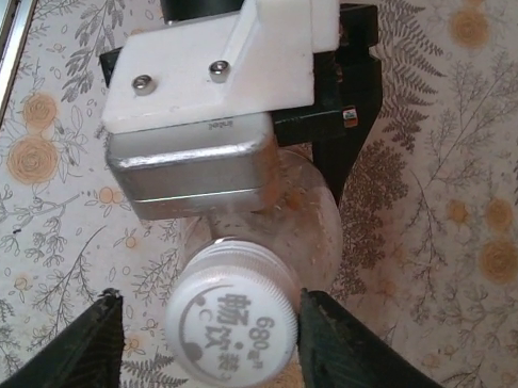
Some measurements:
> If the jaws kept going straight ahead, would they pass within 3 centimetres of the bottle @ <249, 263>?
yes
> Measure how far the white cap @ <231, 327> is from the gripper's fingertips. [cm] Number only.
0.7
